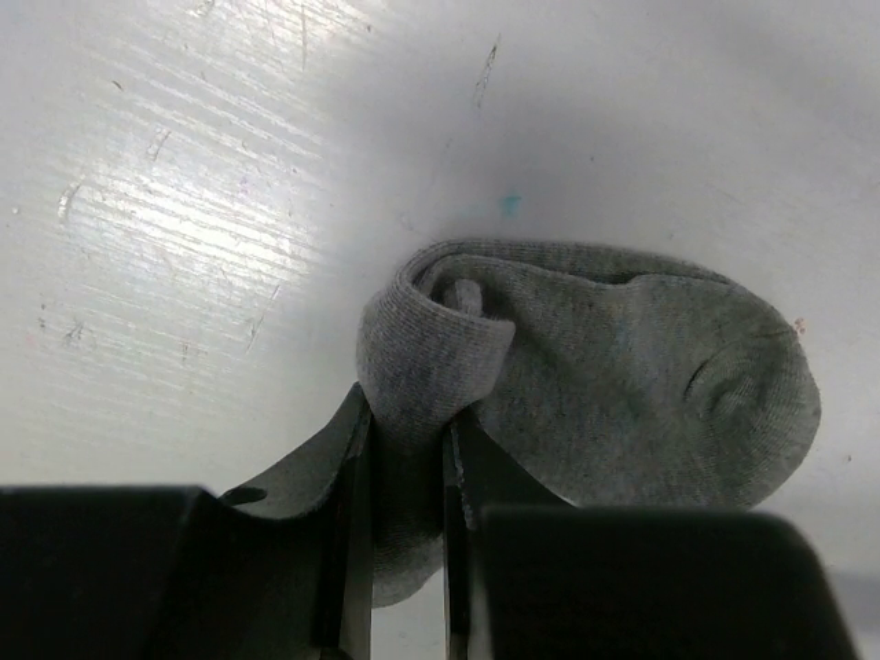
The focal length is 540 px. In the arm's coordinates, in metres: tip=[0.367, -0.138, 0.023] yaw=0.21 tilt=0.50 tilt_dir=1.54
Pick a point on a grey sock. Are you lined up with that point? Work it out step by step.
Grey sock: pixel (634, 377)
Spot straight below the gripper: (416, 397)
Gap right in the image ≈ 0.062 m
Gap up in the image ≈ 0.003 m
Image right, in the arm's axes = (cos(yaw), sin(yaw)) = (cos(0.21), sin(0.21)) = (0.978, 0.208)
Image up, in the arm's axes = (-sin(yaw), cos(yaw)) = (-0.208, 0.978)
Move = gap right × image right + gap up × image up = 0.062 × (0.978, 0.208) + 0.003 × (-0.208, 0.978) = (0.060, 0.016) m
Target = tip + move = (0.367, -0.138) + (0.060, 0.016) = (0.427, -0.122) m
Distance to move = √(0.060² + 0.016²) = 0.062 m
Lined up (within 0.02 m)? 0.062 ≥ 0.02, so no
